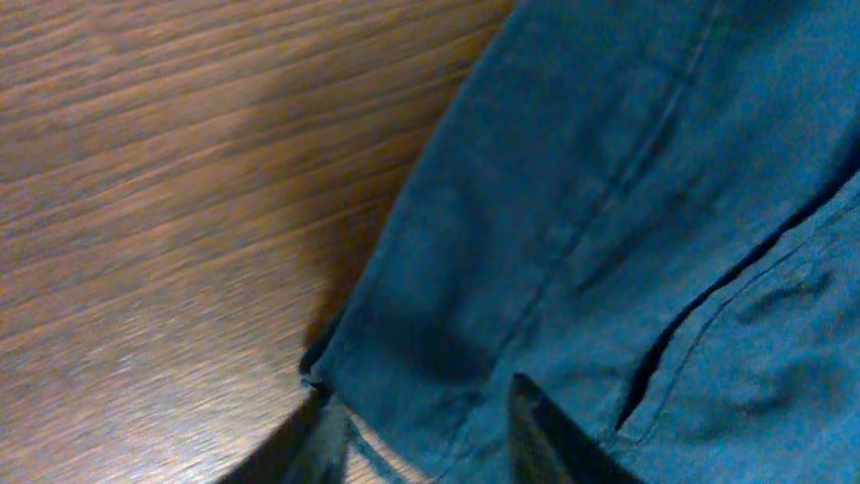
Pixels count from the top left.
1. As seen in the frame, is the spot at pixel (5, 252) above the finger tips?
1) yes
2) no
1) yes
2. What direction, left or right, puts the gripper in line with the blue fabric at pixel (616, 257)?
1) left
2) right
2) right
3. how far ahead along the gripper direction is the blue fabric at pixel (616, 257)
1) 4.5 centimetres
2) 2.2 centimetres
1) 4.5 centimetres
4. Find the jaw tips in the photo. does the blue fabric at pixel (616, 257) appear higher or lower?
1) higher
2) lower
1) higher
